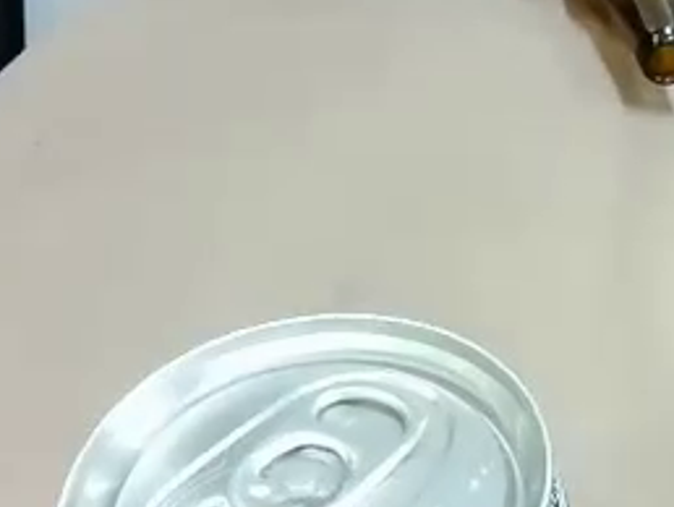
Compute the depth of pixel (x=325, y=424) in camera coordinates.
[A] 56 mm
[B] 467 mm
[C] 113 mm
[D] 230 mm
[C]
Need the closer of pixel (x=526, y=435) and pixel (x=150, y=283) to the camera.
[A] pixel (x=526, y=435)
[B] pixel (x=150, y=283)
[A]
Which is farther away in this picture, pixel (x=633, y=71) or pixel (x=301, y=210)?
[A] pixel (x=633, y=71)
[B] pixel (x=301, y=210)
[A]
